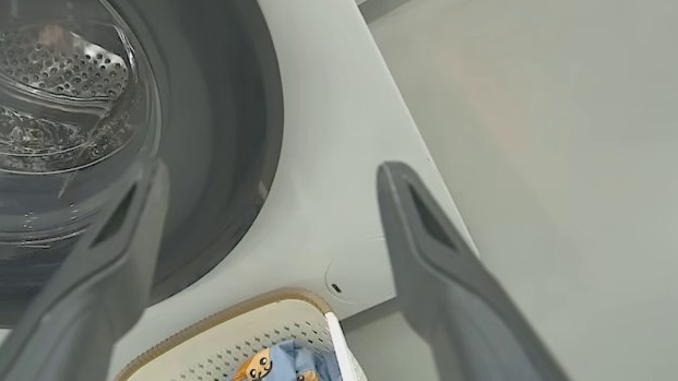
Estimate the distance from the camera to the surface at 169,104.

38.5cm

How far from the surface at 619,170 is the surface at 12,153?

63.9cm

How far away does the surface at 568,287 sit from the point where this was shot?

59.7cm

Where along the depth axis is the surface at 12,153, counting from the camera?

43.2cm

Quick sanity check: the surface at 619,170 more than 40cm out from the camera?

yep

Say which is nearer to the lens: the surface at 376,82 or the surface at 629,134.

the surface at 376,82

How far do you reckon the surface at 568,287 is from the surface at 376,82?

31.2cm

